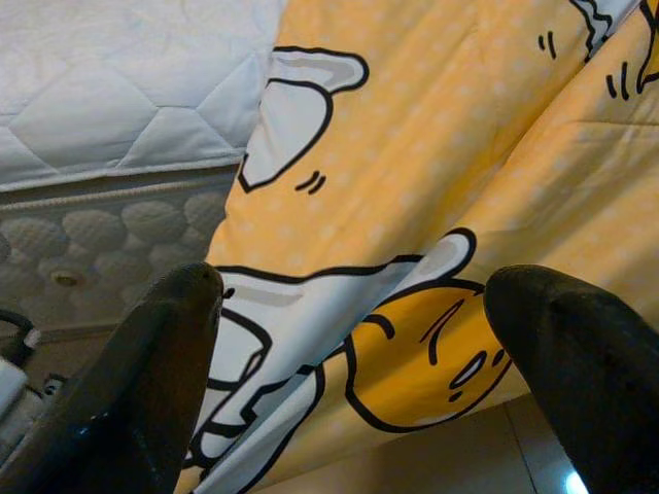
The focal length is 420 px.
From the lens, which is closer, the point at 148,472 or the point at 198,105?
the point at 148,472

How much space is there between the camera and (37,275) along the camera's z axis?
0.521 m

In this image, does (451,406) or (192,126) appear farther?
(192,126)

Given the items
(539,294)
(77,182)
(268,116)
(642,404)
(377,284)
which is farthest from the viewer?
(77,182)

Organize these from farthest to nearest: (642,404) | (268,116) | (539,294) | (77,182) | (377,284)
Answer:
1. (77,182)
2. (268,116)
3. (377,284)
4. (539,294)
5. (642,404)

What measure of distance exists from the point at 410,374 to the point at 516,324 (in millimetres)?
177

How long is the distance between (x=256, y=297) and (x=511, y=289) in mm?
188

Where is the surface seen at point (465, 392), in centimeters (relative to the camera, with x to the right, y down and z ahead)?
(8.8, 9.5, 26.5)

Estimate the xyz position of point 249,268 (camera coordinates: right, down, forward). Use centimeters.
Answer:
(-5.1, 1.5, 27.0)

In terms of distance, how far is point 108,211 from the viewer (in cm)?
44.8

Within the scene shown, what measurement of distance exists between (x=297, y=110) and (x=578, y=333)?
28.7 cm

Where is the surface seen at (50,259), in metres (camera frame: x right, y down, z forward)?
(-0.334, 0.018, 0.499)

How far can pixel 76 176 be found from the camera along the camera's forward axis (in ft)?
1.389

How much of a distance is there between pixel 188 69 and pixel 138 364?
1.358 feet

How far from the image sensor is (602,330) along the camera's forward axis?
67 mm

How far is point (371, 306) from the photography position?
248 mm

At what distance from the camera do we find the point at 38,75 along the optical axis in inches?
17.07

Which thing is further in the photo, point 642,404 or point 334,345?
point 334,345

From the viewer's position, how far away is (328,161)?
282 mm

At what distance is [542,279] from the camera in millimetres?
85

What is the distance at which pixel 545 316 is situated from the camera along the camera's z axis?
80mm

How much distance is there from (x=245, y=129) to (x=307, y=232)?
17.9 cm

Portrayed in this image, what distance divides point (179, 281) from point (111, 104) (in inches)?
15.75
